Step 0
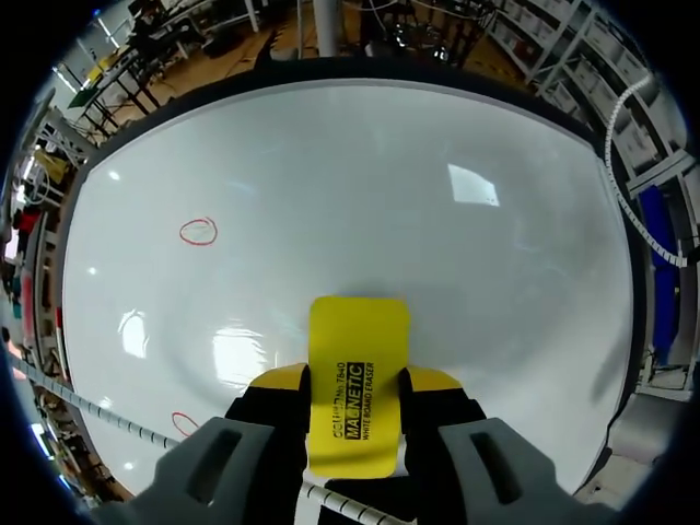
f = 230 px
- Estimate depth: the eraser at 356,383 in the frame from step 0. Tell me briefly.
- 92 millimetres, roughly.
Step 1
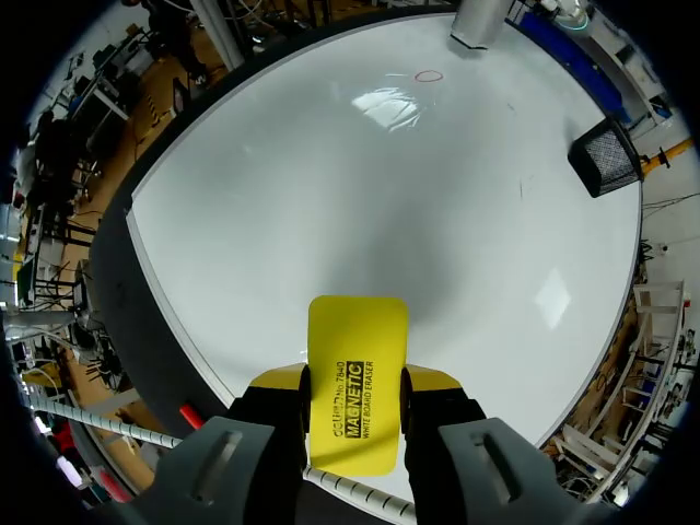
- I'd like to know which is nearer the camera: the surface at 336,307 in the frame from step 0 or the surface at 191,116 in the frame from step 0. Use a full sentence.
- The surface at 336,307 in the frame from step 0 is closer.
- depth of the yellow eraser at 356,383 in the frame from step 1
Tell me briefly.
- 95 millimetres.
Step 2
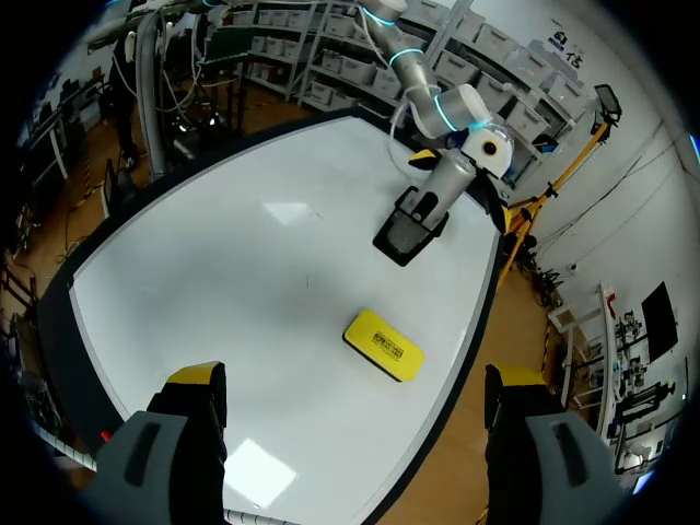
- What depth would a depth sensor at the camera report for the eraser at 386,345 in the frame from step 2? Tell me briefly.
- Looks like 280 millimetres.
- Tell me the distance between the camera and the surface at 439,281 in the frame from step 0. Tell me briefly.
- 137 millimetres, roughly.
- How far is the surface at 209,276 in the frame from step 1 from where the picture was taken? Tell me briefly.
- Close to 173 millimetres.
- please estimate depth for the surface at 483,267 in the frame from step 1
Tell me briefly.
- Maybe 171 millimetres.
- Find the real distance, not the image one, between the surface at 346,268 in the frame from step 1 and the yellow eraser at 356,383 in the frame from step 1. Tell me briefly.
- Around 93 millimetres, point to point.
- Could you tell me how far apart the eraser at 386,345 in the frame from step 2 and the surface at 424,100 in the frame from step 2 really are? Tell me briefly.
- It's about 463 millimetres.
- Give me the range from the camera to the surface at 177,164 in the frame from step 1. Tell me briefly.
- Roughly 184 millimetres from the viewpoint.
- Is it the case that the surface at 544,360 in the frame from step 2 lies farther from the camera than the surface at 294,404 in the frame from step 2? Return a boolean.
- true
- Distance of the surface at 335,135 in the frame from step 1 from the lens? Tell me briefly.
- 182 millimetres.
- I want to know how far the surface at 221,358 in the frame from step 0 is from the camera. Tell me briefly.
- Its depth is about 129 millimetres.
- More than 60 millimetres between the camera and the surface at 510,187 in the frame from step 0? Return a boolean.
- true
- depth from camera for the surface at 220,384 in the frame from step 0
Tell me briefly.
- 125 millimetres from the camera.
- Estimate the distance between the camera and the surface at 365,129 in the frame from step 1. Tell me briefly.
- 182 millimetres from the camera.
